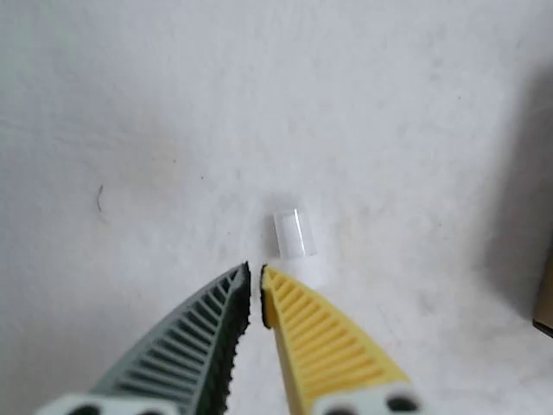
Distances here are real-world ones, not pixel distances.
Euclidean distance the spot at (x=509, y=203) to the spot at (x=396, y=231)	6 cm.
the spot at (x=277, y=154)–the spot at (x=314, y=264) distance	6 cm.
depth at the spot at (x=314, y=264)	21 cm.
the spot at (x=509, y=203) distance to camera	21 cm.
3D distance between the spot at (x=439, y=372) and the spot at (x=494, y=266)	6 cm.
measured depth of the spot at (x=494, y=266)	21 cm.
